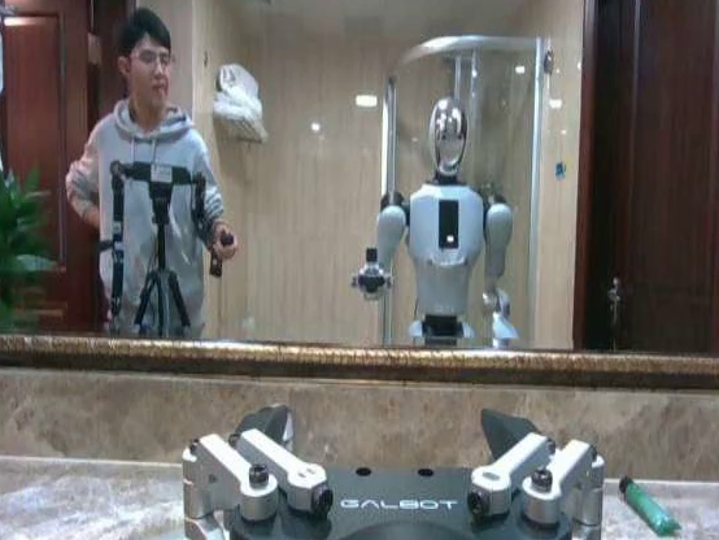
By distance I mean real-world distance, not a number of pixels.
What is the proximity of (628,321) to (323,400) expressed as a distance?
1.682m

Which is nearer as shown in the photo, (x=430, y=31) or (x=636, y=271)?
(x=636, y=271)

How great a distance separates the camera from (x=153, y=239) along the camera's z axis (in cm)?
86.5

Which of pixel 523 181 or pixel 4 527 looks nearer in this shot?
pixel 4 527

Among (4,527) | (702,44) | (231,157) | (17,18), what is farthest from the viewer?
(231,157)

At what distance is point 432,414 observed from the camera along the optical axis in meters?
0.483

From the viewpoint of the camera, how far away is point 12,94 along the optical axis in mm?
1919

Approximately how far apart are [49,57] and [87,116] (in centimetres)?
27.1

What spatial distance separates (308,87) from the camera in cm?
310.4

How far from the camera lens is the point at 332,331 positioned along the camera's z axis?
2.931 m

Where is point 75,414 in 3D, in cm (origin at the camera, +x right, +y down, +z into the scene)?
(-32.9, 12.6, 49.2)

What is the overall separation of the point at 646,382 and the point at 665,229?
4.342 feet

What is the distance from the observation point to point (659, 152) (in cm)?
155.8

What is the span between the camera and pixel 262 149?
306.3 centimetres

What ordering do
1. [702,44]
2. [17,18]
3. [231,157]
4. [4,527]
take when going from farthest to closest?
[231,157]
[17,18]
[702,44]
[4,527]

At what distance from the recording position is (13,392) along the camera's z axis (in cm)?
49.4

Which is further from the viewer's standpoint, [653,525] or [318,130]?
[318,130]

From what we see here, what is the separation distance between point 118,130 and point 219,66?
1683 millimetres

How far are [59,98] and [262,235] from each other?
4.471 ft

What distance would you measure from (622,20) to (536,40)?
66.5 cm

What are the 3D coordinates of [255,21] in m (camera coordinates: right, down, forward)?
(-0.705, -1.255, 2.895)

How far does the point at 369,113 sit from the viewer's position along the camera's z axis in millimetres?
3113

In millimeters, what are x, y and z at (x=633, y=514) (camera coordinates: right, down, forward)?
(285, 191, 432)
